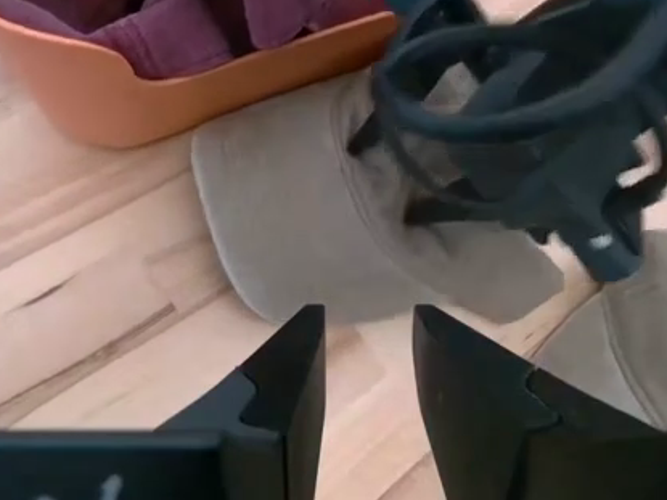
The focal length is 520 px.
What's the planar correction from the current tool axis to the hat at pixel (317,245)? 14 millimetres left / 35 millimetres down
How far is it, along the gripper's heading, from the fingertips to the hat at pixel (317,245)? approximately 148 millimetres
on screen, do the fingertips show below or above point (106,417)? above
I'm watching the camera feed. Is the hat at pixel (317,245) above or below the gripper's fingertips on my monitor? above
